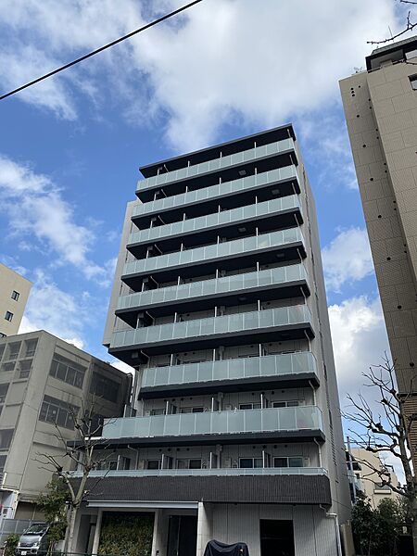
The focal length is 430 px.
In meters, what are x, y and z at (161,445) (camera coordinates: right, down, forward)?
(-2.71, 9.68, 25.00)

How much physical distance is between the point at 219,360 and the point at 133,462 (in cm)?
795

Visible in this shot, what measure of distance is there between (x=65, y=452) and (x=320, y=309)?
19966mm

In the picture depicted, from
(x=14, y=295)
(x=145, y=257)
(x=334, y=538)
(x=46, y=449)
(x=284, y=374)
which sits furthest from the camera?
(x=14, y=295)

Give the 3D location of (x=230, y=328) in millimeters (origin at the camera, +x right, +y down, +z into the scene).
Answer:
(1332, 3089, 26438)

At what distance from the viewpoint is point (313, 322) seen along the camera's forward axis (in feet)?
87.1

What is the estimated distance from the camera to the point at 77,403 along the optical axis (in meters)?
30.9

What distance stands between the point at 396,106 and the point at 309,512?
24373 mm

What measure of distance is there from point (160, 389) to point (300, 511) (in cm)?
1007

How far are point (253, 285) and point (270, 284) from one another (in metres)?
1.08

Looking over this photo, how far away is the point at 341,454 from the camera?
2947 cm

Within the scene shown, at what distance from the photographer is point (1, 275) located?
4622 cm

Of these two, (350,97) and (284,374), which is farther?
(350,97)

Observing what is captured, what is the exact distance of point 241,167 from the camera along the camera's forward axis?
33344 mm

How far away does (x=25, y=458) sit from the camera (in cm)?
2625

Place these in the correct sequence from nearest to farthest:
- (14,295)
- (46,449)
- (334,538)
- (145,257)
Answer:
(334,538)
(46,449)
(145,257)
(14,295)

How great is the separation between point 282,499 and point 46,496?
45.0ft

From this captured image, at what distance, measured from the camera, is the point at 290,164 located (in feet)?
108

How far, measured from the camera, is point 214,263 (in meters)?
29.9

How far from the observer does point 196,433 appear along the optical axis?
2342 centimetres

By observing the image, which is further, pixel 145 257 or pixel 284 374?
pixel 145 257

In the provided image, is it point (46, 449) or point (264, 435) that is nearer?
point (264, 435)

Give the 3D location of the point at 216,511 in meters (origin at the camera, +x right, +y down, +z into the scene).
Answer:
(0.40, 11.79, 21.86)
